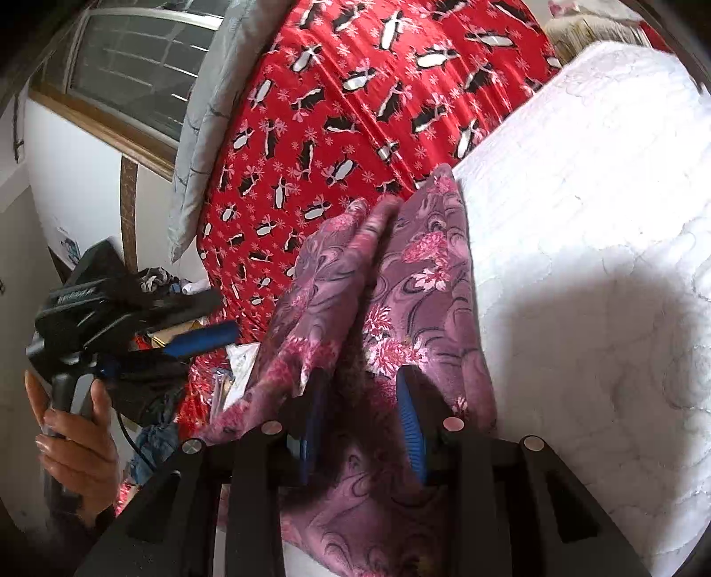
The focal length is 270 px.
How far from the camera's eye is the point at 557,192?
0.343 ft

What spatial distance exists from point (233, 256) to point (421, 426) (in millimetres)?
537

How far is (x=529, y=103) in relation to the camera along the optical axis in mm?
165

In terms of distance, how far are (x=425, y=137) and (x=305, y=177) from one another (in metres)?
0.18

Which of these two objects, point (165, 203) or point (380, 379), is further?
point (165, 203)

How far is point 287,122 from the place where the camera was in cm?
30.0

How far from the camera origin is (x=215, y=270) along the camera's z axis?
0.56m

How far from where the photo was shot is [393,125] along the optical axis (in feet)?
0.93

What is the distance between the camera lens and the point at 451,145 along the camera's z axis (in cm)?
28.3

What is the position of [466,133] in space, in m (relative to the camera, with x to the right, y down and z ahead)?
(0.128, -0.205, 0.267)

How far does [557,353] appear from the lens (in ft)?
0.25

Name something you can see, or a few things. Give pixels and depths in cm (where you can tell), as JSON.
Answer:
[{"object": "window", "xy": [133, 58]}, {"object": "red penguin-print blanket", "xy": [356, 102], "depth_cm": 26.8}, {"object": "white quilted mat", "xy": [591, 249], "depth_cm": 7.8}, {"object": "grey pillow", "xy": [213, 116], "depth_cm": 27.9}]

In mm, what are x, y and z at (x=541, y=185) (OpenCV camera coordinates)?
(101, -66, 118)

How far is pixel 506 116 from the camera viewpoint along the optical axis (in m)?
0.23

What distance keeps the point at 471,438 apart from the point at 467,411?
2.1 cm

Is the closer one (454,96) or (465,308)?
(465,308)

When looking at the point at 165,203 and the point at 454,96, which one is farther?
the point at 165,203

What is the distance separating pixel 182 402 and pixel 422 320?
1.20 m
